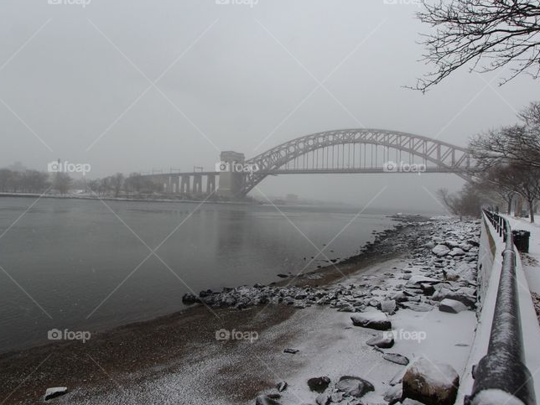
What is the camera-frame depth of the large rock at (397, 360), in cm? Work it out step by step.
Edge pixels: (382, 355), (409, 362)
Physical size across the view ≈ 37.2 cm
Apparent size = √((409 − 382)² + (362 − 355)²) = 28 px
Focal length ≈ 370 px
Distance = focal length × physical size / apparent size = 370 × 37.2 / 28 = 491.6 cm
